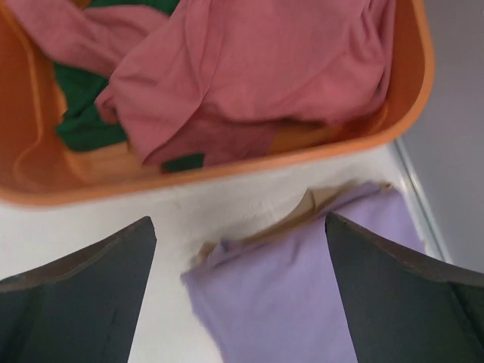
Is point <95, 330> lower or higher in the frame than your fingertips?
lower
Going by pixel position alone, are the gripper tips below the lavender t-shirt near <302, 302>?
no
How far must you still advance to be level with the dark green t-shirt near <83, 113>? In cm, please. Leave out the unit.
19.1
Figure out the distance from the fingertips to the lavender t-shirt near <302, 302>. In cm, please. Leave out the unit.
20.9
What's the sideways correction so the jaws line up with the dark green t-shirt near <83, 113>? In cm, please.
17.9 to the left
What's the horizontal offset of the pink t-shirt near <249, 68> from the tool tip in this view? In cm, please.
0.8 to the right
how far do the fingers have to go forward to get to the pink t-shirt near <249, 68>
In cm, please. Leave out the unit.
17.9
